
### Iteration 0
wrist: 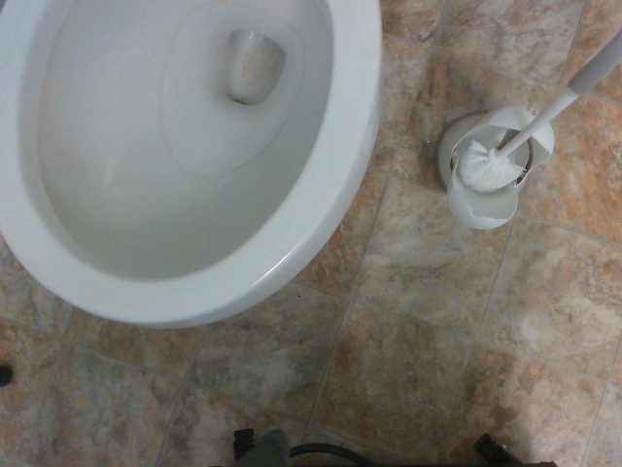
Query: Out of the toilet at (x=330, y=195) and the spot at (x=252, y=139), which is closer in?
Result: The toilet at (x=330, y=195).
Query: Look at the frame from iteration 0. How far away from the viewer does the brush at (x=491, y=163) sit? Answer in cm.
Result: 77.3 cm.

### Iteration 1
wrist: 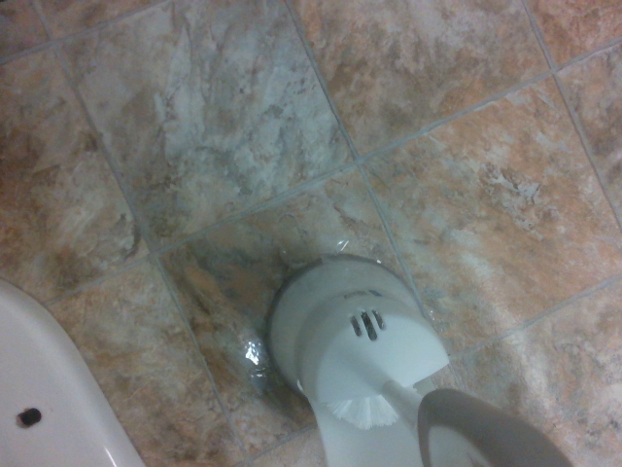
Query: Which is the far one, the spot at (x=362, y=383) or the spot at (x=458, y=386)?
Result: The spot at (x=458, y=386).
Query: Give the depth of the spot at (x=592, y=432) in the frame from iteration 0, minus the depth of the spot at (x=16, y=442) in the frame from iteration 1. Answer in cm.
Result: 37.5 cm.

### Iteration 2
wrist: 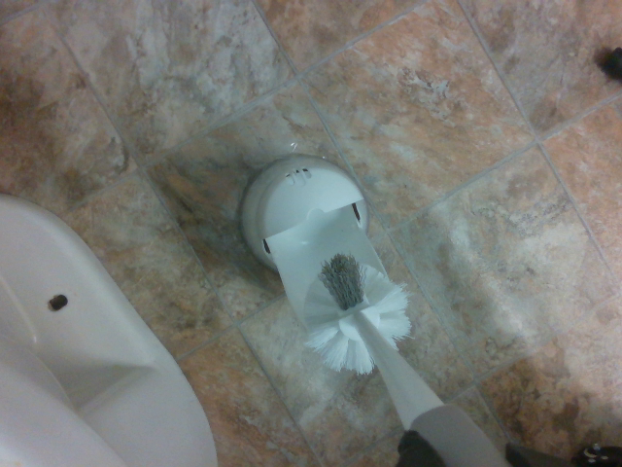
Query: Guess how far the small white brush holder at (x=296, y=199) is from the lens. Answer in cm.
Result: 47.8 cm.
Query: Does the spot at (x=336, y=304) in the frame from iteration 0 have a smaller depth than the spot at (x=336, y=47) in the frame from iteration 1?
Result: No.
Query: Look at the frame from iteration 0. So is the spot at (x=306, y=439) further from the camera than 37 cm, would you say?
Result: Yes.
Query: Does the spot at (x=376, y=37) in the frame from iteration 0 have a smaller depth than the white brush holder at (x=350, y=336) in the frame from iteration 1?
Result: No.
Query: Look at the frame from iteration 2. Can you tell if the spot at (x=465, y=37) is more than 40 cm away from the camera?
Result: Yes.
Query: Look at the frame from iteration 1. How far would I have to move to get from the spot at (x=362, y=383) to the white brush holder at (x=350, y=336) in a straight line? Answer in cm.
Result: 3.0 cm.
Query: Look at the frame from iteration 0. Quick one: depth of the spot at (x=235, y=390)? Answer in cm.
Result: 88.8 cm.
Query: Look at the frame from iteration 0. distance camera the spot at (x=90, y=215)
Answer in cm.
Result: 61.0 cm.
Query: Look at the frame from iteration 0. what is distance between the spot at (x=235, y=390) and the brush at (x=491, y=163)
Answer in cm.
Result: 49.2 cm.
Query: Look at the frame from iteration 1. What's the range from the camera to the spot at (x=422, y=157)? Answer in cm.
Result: 53.2 cm.
